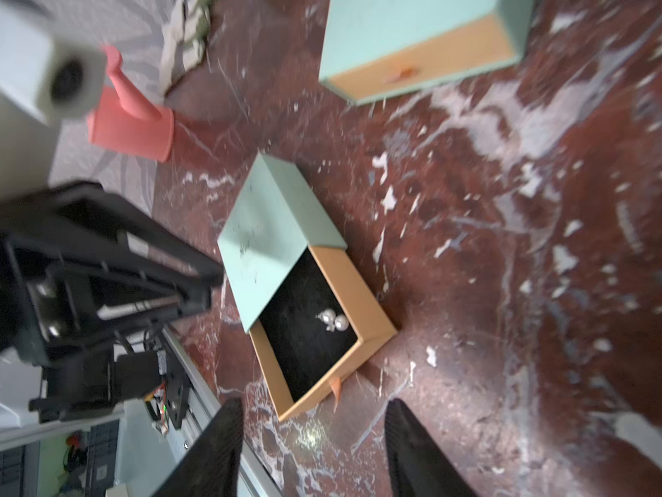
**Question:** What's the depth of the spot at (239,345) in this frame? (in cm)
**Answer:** 27.9

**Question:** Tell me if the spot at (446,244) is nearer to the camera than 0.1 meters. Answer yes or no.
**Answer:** No.

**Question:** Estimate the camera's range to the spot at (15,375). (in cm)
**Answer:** 29.1

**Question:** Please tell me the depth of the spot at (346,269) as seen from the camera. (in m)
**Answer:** 0.166

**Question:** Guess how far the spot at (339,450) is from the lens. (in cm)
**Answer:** 18.2

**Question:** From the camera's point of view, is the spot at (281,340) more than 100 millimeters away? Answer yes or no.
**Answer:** Yes.

